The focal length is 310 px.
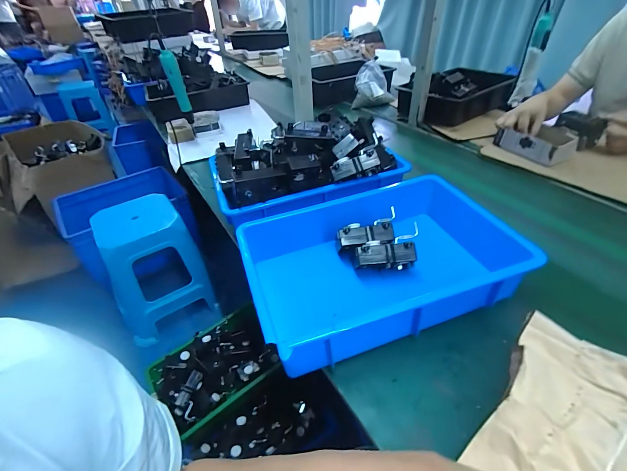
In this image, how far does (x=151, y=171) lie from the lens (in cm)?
178.2

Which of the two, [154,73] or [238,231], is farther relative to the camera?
[154,73]

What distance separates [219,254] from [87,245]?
2.068 feet

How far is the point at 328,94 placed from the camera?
1.37m

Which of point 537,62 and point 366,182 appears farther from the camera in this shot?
point 537,62

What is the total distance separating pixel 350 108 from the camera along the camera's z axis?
133.6 centimetres

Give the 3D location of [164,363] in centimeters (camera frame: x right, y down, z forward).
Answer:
(-48.0, 41.3, 98.9)

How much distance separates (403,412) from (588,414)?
190mm

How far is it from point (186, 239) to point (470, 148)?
1097 mm

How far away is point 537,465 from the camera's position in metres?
0.30

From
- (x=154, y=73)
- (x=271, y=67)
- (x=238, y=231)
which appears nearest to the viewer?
(x=238, y=231)

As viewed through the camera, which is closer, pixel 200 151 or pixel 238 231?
pixel 238 231

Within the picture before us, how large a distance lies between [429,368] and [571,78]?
1.29m

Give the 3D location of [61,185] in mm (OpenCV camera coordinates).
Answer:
(-1441, -287, 1756)

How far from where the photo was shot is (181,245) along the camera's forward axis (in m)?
1.23

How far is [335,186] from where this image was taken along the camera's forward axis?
2.090 feet

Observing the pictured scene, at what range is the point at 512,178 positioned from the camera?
2.633ft

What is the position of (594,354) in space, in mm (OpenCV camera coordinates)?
(327, 139, 358)

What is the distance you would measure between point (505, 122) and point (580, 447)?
2.969ft

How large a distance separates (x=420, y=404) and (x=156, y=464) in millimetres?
306

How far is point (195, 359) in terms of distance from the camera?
96.6 centimetres

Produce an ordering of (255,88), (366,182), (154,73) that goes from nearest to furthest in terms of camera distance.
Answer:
1. (366,182)
2. (154,73)
3. (255,88)

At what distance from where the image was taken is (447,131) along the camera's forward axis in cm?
103.6
